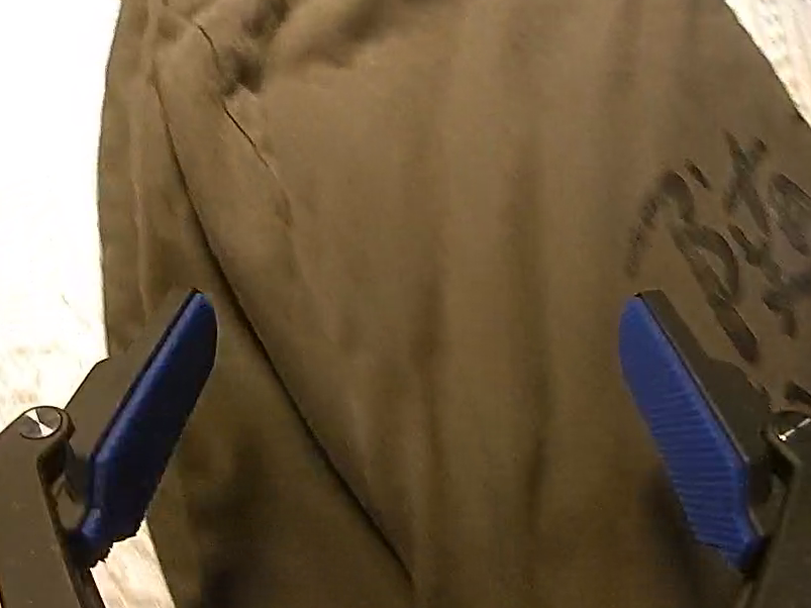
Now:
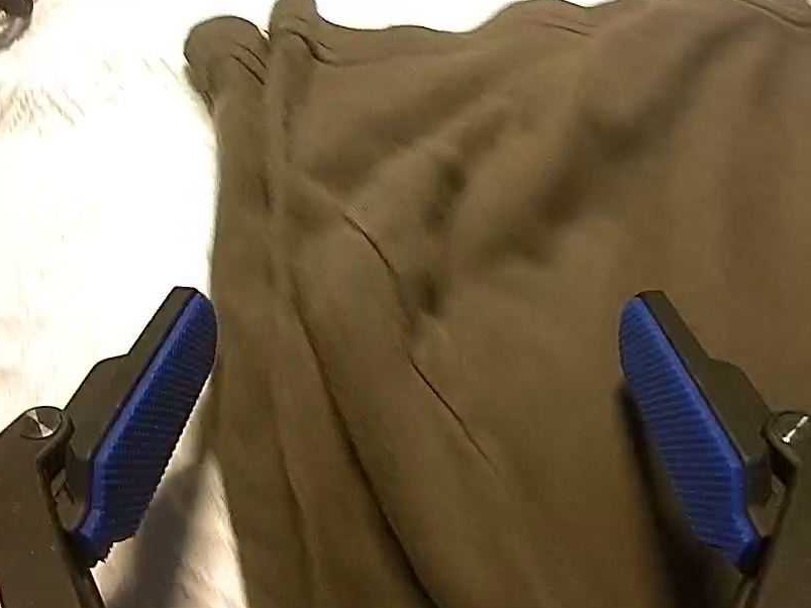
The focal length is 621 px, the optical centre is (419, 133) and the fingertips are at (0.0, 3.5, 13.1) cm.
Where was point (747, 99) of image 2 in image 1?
out of view
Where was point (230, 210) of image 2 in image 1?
[122, 37]
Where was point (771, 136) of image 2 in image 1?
out of view
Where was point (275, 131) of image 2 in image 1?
out of view
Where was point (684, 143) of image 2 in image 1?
[473, 0]
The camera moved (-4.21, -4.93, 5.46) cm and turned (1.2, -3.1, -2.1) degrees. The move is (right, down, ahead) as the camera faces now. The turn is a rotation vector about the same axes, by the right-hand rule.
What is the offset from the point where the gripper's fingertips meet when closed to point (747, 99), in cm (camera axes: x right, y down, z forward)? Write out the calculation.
Same point in image 1: out of view, so can't triangulate
Estimated depth ≈ 17.8 cm
Right of the camera ≈ 10.5 cm
Down from the camera ≈ -1.1 cm
Offset = (right, down, depth) - fingertips = (10.5, -1.1, 17.8) - (0.0, 3.5, 13.1) = (10.5, -4.6, 4.7) cm
If I closed now, would that point be between the fingertips? no
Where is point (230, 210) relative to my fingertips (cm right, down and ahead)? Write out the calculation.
Same point in image 1: (122, 37)
Lens distortion: too large to triangulate
Estimated depth ≈ 13.9 cm
Right of the camera ≈ -4.4 cm
Down from the camera ≈ 1.8 cm
Offset = (right, down, depth) - fingertips = (-4.4, 1.8, 13.9) - (0.0, 3.5, 13.1) = (-4.4, -1.7, 0.8) cm
If I closed now, would that point be between the fingertips? maybe
